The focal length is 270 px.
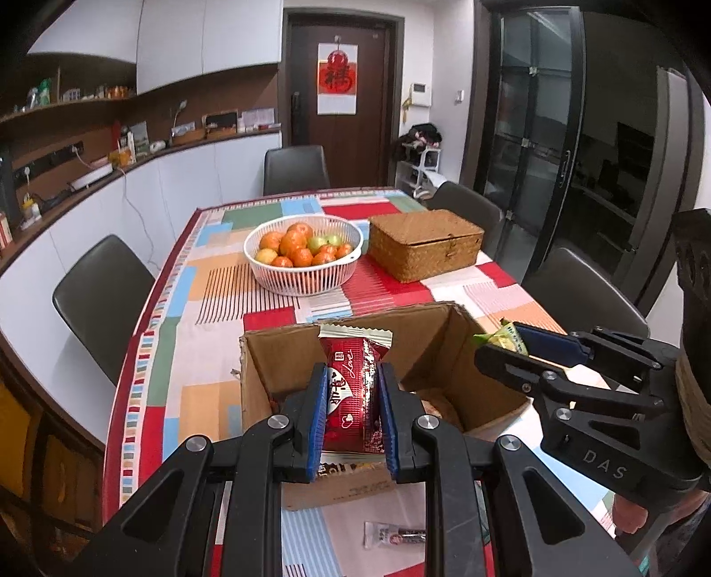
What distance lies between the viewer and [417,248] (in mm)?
530

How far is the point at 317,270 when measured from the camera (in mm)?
487

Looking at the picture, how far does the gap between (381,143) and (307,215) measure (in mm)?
1956

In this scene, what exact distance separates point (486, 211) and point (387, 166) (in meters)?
1.737

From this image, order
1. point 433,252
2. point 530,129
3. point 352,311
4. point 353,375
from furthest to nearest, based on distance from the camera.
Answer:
point 530,129 → point 433,252 → point 352,311 → point 353,375

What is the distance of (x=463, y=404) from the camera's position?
30.0 centimetres

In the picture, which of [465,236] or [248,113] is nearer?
[465,236]

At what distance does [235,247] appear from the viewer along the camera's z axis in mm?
693

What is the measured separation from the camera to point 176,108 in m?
1.321

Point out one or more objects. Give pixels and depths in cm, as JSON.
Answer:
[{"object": "open cardboard box", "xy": [436, 337], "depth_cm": 32.2}, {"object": "yellow packet", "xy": [500, 337], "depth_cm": 14.0}, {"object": "red snack packet", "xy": [353, 386], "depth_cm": 10.9}, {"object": "closed woven box", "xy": [425, 249], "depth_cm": 53.9}, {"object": "patterned tablecloth", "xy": [200, 400], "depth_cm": 34.1}]

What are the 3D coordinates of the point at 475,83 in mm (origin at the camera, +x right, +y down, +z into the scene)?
(831, -1477, 1255)

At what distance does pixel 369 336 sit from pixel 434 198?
3.277ft

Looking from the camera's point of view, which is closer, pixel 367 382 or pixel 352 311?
pixel 367 382

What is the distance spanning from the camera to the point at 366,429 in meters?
0.103

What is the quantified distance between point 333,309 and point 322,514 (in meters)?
0.349

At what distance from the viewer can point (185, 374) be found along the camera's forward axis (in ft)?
1.213

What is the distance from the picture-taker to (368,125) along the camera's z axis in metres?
2.048

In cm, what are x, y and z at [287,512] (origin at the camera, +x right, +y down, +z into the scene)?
(-7.4, 23.8, 23.4)
